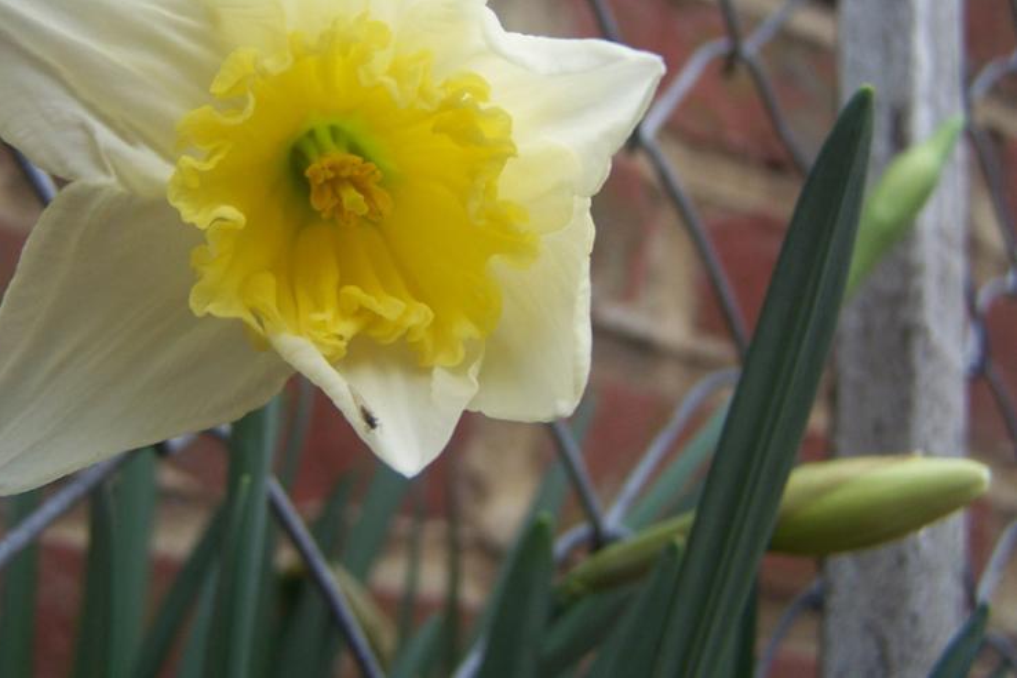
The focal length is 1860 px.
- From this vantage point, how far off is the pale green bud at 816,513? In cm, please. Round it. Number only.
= 27
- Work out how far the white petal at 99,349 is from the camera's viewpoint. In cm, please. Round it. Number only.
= 23
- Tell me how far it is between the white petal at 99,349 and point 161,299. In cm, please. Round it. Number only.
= 1
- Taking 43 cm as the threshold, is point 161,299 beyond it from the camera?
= no
